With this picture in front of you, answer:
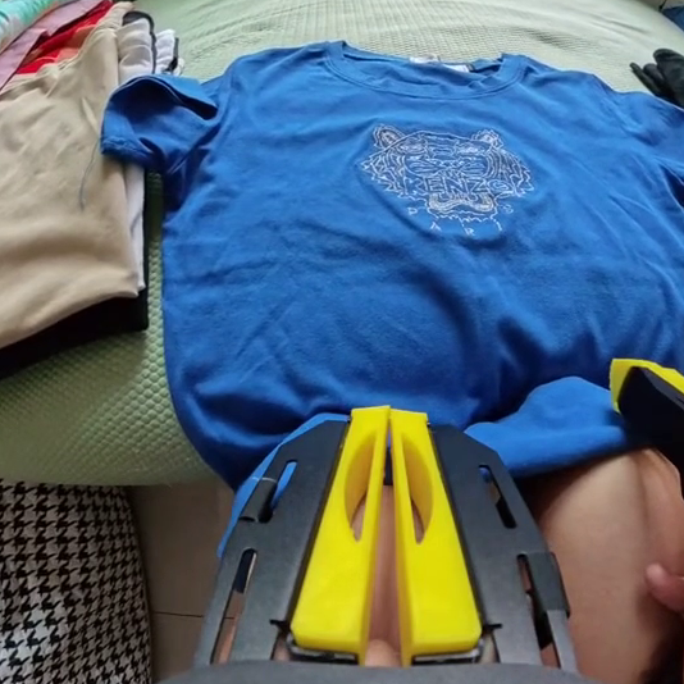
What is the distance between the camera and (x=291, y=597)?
59 millimetres

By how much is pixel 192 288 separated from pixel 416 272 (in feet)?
0.496

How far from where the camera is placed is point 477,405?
0.209m

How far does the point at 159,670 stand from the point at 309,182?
2.815 ft

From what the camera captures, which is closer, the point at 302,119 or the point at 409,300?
the point at 409,300

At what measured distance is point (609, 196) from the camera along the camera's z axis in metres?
0.240

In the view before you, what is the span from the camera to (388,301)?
0.225 m

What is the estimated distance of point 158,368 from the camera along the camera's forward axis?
23.6cm

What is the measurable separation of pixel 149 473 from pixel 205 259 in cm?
16.4

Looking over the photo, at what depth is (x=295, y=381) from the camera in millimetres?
220

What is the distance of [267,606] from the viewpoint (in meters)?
0.057

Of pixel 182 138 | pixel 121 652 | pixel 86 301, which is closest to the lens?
pixel 86 301

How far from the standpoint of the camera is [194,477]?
9.81 inches

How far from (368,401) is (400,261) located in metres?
0.092

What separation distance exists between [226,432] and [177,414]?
3.9 cm

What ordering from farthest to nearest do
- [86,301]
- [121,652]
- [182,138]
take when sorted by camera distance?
[121,652] > [182,138] > [86,301]

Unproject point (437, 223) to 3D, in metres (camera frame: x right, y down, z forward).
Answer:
(0.062, -0.082, 0.237)

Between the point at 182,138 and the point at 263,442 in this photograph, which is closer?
the point at 263,442

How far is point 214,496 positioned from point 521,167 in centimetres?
67.9

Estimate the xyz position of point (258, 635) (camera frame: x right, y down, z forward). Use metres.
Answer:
(-0.018, 0.053, 0.051)

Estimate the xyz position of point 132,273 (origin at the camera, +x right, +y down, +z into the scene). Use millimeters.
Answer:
(-137, -51, 220)

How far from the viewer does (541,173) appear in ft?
0.829

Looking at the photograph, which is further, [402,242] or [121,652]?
[121,652]
